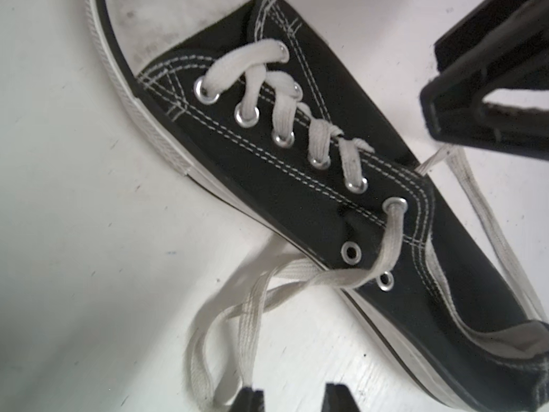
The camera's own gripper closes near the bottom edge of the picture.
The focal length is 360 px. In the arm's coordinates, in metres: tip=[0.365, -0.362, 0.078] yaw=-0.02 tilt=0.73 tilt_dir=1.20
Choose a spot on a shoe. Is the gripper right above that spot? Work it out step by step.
Shoe: at (237, 91)
Where the gripper would land: (252, 352)
Offset right in the image: about -0.014 m
Offset up in the image: about 0.097 m
Image right, in the arm's axes = (cos(yaw), sin(yaw)) = (cos(-0.02), sin(-0.02)) = (1.000, -0.020)
Image up, in the arm's axes = (-sin(yaw), cos(yaw)) = (0.020, 1.000)
Move = offset right * image right + offset up * image up = -0.014 * (1.000, -0.020) + 0.097 * (0.020, 1.000) = (-0.012, 0.097) m
New position = tip + move = (0.365, -0.362) + (-0.012, 0.097) = (0.353, -0.265) m
Length of the move = sqrt((-0.012)^2 + 0.097^2) = 0.098 m
Lined up (within 0.02 m)? 0.098 >= 0.02, so no
